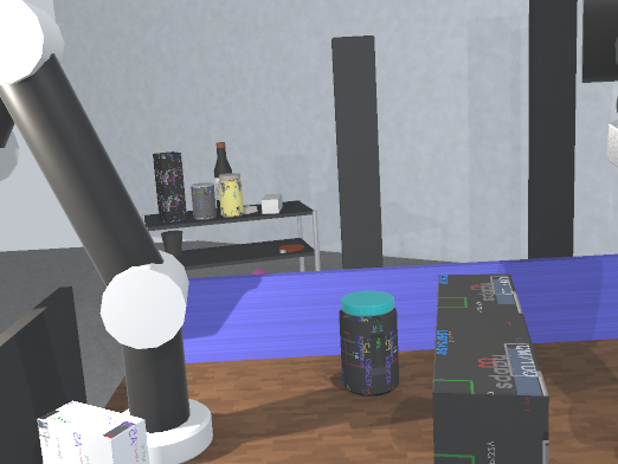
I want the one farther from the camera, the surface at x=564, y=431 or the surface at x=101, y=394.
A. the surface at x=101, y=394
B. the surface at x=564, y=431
A
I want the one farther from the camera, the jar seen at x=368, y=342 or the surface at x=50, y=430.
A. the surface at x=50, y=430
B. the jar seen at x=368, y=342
B
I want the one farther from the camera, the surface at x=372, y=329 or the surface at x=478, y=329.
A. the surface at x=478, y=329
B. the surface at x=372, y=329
B
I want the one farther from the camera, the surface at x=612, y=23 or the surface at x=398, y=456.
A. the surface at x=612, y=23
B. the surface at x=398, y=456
B
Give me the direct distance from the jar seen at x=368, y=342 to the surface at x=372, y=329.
1.9 cm
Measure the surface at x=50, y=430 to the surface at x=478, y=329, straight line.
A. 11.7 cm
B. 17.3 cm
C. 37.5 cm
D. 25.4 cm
C
